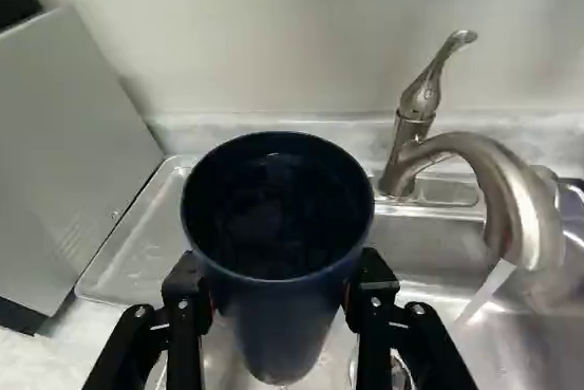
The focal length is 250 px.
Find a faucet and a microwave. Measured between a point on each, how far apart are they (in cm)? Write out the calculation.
Faucet: pixel (504, 192), depth ≈ 19.0 cm
Microwave: pixel (44, 162), depth ≈ 33.3 cm
Offset in the image plane ≈ 48.5 cm
Depth offset = 33.3 − 19.0 = 14.3 cm
Straight-line distance = √(offset in the image plane² + depth offset²) = √(48.5² + 14.3²) = 50.6 cm
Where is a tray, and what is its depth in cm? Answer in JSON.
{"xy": [140, 244], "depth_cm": 44.8}
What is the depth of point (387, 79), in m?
0.415
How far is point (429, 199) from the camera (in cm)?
42.0
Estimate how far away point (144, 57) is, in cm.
46.8
